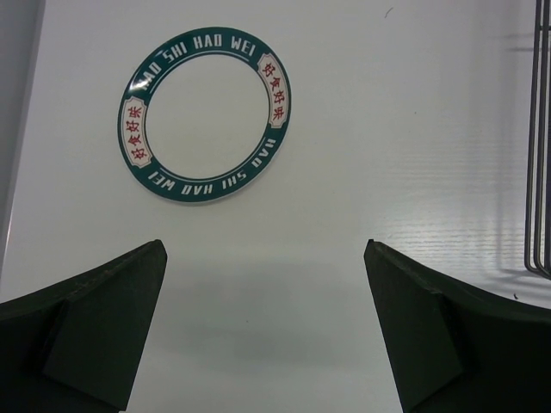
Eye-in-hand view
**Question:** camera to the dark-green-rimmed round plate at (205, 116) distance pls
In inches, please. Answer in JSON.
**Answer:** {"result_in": 13.4}

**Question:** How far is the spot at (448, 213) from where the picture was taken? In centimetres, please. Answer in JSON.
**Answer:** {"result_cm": 27.9}

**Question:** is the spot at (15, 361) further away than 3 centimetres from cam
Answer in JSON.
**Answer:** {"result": true}

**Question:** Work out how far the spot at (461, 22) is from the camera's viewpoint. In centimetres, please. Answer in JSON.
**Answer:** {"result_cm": 30.3}

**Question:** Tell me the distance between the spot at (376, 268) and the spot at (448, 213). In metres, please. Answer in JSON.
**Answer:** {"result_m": 0.176}

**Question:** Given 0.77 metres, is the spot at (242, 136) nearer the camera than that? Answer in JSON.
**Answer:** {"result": true}

